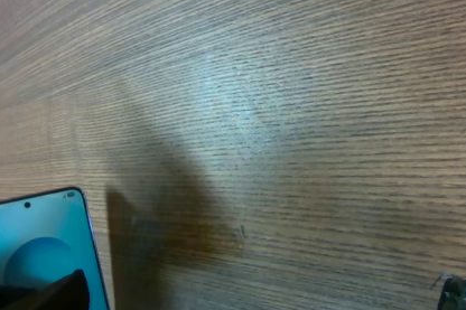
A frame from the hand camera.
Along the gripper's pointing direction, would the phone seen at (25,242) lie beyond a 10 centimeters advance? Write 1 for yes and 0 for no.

0

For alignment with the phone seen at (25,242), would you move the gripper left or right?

left

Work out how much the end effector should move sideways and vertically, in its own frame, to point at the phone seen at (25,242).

left 11.1 centimeters, then down 3.2 centimeters

